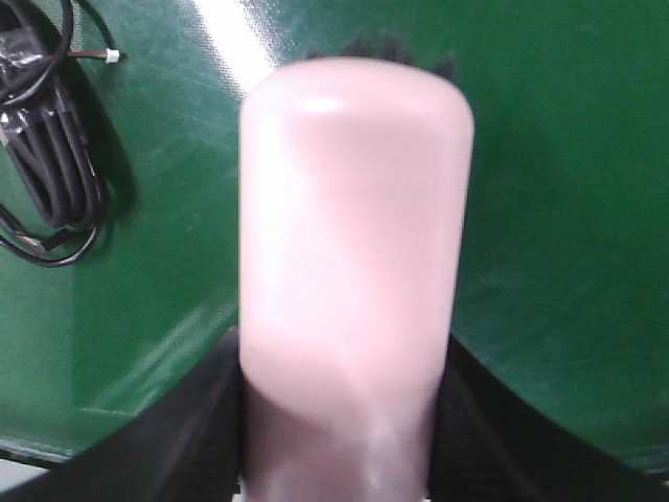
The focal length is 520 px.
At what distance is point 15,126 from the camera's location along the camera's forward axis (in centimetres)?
20.7

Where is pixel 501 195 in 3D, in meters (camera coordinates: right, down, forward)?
(0.068, -0.016, 0.210)

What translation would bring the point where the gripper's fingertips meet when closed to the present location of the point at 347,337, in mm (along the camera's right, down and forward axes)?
(2, -13, -33)

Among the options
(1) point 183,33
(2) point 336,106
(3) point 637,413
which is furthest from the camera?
(3) point 637,413

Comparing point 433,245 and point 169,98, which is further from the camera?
point 169,98

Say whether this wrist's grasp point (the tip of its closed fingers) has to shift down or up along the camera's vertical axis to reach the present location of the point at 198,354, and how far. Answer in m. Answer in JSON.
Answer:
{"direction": "down", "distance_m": 0.027}

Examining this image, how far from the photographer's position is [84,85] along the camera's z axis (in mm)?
217

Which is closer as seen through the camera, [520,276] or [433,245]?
[433,245]

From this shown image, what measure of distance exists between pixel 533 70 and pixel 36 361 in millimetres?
265

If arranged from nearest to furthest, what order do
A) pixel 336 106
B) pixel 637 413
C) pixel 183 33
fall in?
pixel 336 106, pixel 183 33, pixel 637 413

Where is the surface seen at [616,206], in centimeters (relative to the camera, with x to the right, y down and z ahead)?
(11.1, -1.2, 20.6)

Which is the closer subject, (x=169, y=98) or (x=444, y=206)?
(x=444, y=206)

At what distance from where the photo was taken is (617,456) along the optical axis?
0.781 ft

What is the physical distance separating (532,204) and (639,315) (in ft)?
0.22

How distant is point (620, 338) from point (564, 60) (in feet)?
0.39

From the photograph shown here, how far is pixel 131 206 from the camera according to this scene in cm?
23.1

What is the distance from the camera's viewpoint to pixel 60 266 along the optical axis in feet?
0.78

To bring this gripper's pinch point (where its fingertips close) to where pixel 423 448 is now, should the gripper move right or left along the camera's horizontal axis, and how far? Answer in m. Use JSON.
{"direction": "right", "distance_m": 0.018}

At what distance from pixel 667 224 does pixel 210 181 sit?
186mm

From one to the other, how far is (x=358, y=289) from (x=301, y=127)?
28mm

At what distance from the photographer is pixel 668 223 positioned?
0.673 ft

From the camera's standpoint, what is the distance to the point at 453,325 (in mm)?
231

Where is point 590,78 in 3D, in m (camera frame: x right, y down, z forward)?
(0.095, -0.058, 0.193)

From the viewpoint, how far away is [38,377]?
26.5 cm

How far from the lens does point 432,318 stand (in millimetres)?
92

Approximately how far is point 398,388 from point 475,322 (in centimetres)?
14.5

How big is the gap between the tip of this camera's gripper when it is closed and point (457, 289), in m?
0.12
